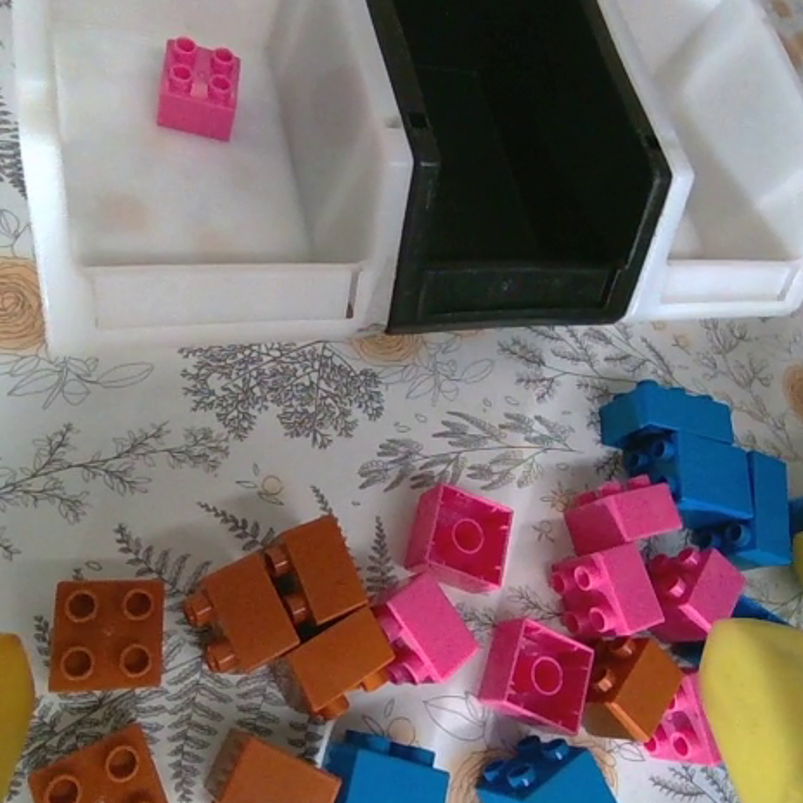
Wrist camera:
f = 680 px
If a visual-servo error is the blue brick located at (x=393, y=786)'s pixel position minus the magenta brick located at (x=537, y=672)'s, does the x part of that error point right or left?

Left

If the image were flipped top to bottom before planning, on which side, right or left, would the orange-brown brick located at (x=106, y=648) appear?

Left

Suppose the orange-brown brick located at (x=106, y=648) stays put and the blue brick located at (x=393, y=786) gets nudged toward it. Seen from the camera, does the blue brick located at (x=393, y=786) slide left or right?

Left

